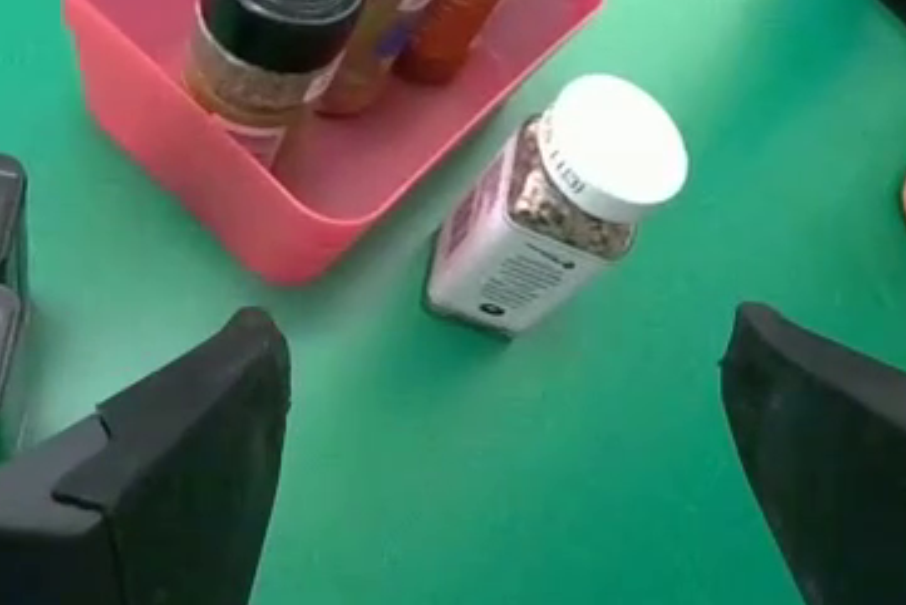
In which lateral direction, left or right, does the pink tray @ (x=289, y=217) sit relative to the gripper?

left

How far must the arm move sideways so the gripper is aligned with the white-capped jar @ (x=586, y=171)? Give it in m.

0.033 m to the right

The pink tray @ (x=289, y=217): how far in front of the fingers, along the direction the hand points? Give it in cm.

13.0 cm

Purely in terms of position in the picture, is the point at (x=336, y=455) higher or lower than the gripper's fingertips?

lower

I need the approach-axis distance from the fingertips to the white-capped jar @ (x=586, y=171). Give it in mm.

121 mm

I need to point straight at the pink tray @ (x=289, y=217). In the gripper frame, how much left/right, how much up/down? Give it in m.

0.052 m to the left, 0.030 m down

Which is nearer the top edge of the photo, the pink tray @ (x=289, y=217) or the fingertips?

the pink tray @ (x=289, y=217)

